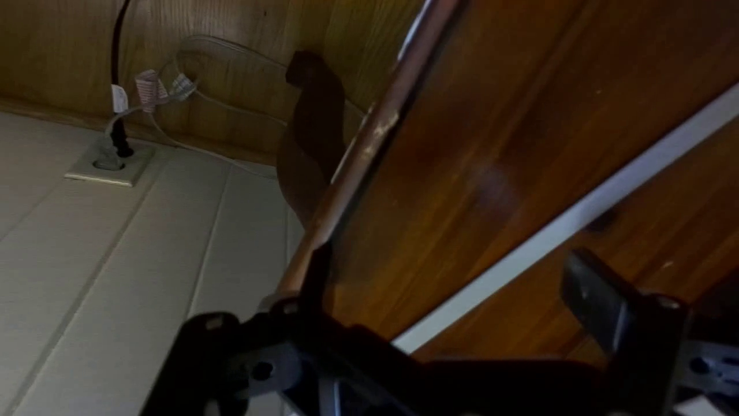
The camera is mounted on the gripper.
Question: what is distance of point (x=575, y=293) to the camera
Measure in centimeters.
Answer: It's roughly 15.1 centimeters from the lens.

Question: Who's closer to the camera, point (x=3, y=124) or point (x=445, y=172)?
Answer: Point (x=445, y=172) is closest.

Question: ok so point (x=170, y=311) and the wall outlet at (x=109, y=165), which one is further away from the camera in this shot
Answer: That's the wall outlet at (x=109, y=165).

